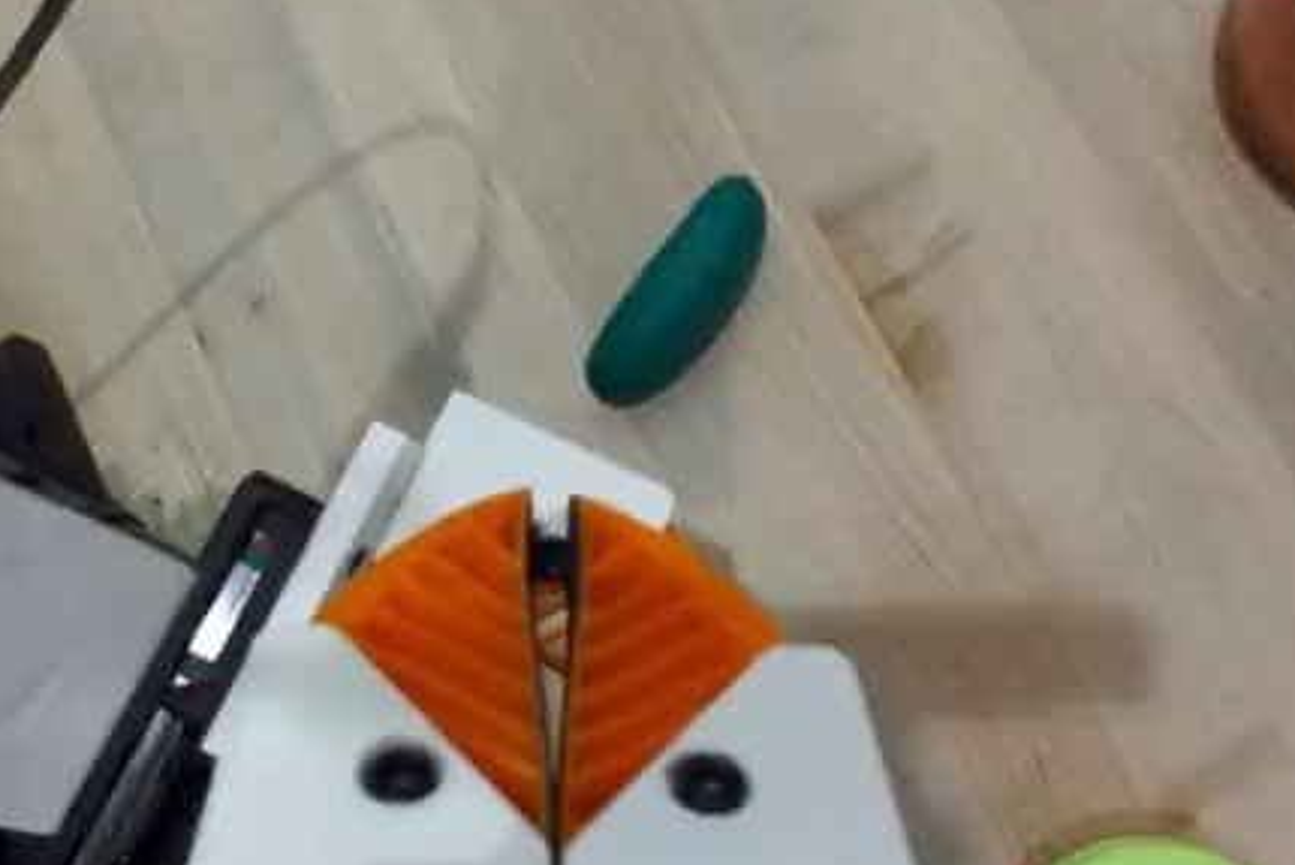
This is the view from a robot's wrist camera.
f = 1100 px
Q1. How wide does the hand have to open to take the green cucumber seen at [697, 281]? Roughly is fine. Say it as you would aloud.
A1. Thirty-three millimetres.

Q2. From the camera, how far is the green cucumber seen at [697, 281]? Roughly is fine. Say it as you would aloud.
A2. Three hundred seventy millimetres.

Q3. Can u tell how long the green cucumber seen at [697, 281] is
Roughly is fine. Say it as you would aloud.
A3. Eighty-eight millimetres.

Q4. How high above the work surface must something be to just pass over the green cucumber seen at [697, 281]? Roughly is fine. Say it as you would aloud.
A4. Thirty-two millimetres.

